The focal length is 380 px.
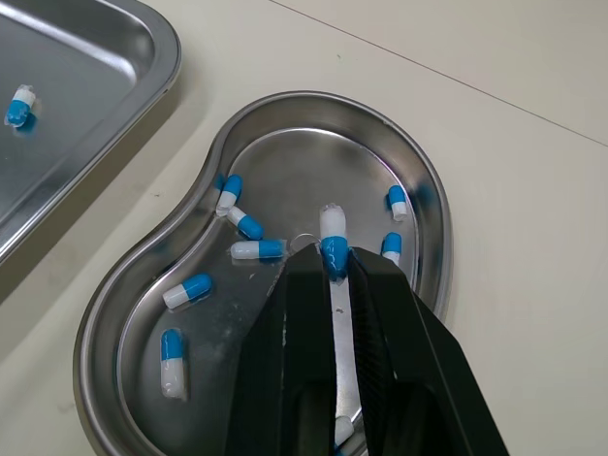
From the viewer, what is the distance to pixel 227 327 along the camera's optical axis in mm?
155

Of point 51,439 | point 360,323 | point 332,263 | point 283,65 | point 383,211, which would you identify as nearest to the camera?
point 360,323

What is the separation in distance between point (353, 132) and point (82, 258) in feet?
0.48

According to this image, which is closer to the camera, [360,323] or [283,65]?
[360,323]

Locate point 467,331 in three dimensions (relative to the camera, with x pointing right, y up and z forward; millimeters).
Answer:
(74, -47, 171)

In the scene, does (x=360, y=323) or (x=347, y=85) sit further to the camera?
(x=347, y=85)

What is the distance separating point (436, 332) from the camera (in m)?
0.07

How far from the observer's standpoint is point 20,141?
0.19m

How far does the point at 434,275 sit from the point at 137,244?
124 millimetres

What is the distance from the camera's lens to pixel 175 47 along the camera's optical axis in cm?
20.1

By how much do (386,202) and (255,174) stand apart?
6.9cm

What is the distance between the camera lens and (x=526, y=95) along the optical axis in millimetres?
265

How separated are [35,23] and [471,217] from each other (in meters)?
0.28

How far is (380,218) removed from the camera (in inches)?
7.64

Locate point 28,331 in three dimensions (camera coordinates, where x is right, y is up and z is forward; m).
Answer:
(-0.106, -0.040, 0.145)

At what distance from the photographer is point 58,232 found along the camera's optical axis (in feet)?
0.53

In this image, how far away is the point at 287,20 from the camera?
263mm
